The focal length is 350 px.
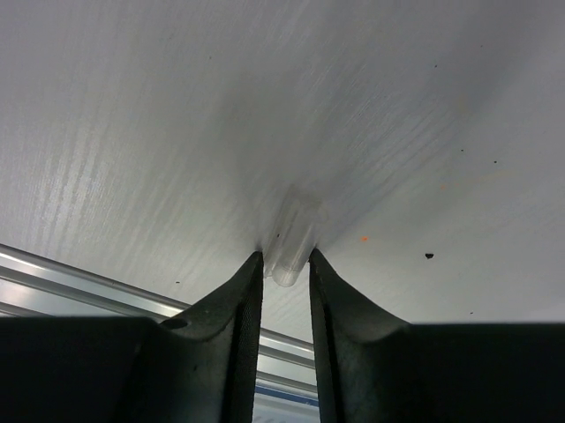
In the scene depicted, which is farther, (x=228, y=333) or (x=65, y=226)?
(x=65, y=226)

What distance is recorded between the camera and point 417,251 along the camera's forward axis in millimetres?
150

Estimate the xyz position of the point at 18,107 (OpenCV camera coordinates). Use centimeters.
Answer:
(-8.2, -3.2, 10.4)

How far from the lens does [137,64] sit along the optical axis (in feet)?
0.316

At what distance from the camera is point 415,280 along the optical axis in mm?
164

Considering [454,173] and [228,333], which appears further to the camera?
[454,173]

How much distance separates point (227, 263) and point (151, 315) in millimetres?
58

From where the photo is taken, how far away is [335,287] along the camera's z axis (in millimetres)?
99

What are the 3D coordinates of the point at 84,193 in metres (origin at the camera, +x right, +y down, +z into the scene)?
(-0.075, -0.007, 0.126)

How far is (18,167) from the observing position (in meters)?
0.118

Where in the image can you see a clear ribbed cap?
[291, 225]

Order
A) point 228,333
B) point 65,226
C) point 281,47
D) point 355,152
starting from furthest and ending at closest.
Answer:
1. point 65,226
2. point 355,152
3. point 281,47
4. point 228,333

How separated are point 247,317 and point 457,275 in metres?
0.113

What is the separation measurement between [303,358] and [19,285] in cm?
15.5

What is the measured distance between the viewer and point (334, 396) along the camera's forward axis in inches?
2.77

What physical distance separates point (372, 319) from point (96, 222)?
11.4cm

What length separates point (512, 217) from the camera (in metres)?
0.138

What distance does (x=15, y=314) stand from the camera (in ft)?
0.577
